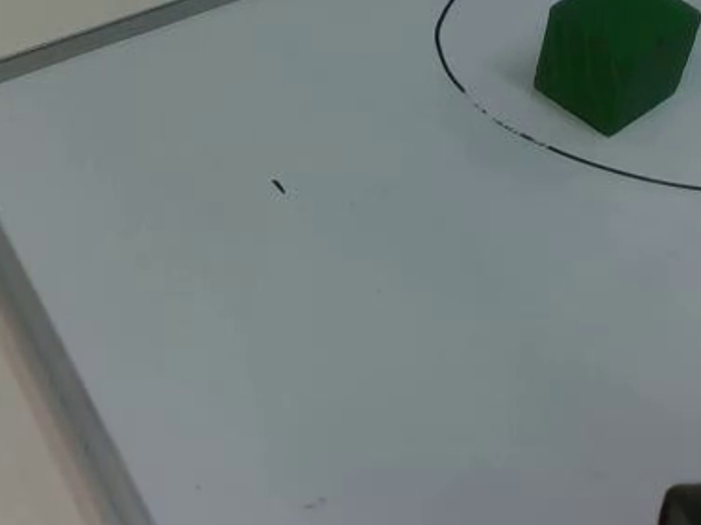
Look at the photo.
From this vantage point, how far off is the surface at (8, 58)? 580 mm.
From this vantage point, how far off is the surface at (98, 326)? 471 mm.
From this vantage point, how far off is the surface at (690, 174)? 537 mm.
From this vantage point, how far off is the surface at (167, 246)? 501 mm.
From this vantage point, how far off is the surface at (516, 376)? 461 mm.
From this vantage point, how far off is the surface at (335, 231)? 509 mm.
